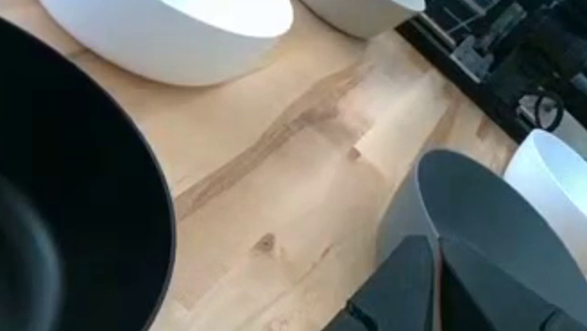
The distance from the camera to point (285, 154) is 35.0cm.
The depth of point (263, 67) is 40.3cm.
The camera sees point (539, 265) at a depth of 36.2cm.
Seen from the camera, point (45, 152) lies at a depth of 24.8cm.
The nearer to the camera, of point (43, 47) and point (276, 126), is point (43, 47).
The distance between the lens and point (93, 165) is 24.4cm.
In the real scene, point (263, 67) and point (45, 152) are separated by 18.4cm, point to point.
